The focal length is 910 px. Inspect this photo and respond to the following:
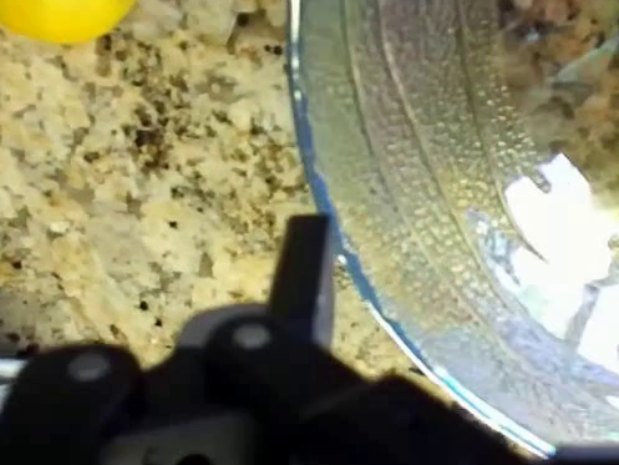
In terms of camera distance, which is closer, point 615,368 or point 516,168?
point 615,368

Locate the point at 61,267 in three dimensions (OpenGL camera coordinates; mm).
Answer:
(-111, -15, -433)

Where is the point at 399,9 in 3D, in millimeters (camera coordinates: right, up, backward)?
(26, 65, -260)

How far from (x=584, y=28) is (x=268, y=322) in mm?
226

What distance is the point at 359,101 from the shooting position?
25.5 cm

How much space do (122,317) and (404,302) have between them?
0.205 m

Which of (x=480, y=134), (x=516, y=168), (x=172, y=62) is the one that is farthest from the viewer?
(x=172, y=62)

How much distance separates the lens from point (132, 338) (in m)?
0.445

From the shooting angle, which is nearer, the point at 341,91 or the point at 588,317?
the point at 341,91

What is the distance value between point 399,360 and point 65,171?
16.6 cm

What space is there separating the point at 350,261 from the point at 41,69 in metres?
0.185

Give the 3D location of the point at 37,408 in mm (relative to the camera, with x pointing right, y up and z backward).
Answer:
(-29, -19, -105)

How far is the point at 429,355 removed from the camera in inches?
10.71

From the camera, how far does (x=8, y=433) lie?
102mm

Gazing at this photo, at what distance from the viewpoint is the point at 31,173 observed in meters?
0.408

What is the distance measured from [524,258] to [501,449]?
0.740ft

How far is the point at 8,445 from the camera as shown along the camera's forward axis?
100mm

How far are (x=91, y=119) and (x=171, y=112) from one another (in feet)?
0.117

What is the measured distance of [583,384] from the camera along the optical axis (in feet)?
0.967

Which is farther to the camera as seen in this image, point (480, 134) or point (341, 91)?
point (480, 134)

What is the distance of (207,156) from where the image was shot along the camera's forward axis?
1.245ft

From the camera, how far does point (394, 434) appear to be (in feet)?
0.297

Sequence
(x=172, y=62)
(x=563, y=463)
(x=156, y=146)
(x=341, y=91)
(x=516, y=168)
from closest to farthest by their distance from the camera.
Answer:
1. (x=563, y=463)
2. (x=341, y=91)
3. (x=516, y=168)
4. (x=172, y=62)
5. (x=156, y=146)
